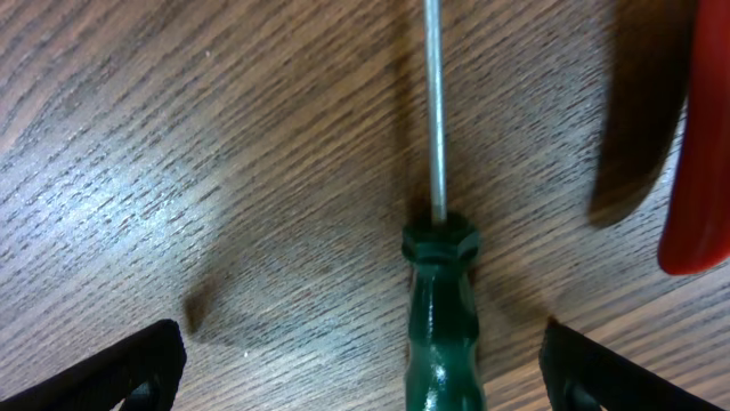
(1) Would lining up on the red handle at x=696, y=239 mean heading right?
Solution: Yes.
